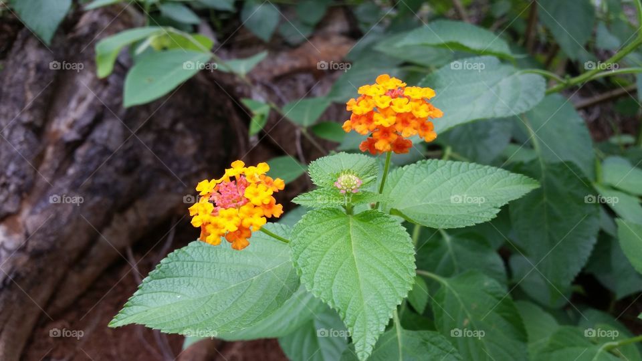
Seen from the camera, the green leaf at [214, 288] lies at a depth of 21.4 centimeters.
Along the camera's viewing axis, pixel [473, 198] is 22.3 centimeters out.
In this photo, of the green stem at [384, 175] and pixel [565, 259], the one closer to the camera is the green stem at [384, 175].
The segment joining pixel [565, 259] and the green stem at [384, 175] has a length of 13.2 centimeters.
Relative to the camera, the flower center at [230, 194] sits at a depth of 20.3 centimeters.
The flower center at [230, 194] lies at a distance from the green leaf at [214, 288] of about 3.6 centimeters.
